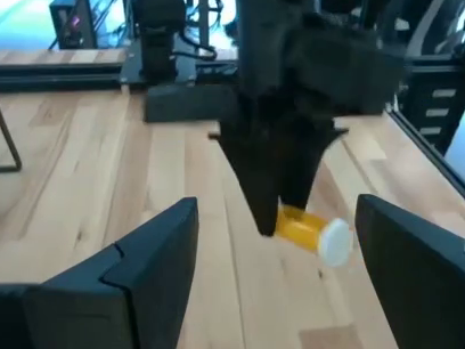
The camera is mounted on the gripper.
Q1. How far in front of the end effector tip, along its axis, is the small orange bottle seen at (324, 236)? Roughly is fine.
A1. roughly 4 in

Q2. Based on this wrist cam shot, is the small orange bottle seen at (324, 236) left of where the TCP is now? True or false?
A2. false

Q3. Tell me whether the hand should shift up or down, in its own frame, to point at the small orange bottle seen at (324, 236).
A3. down

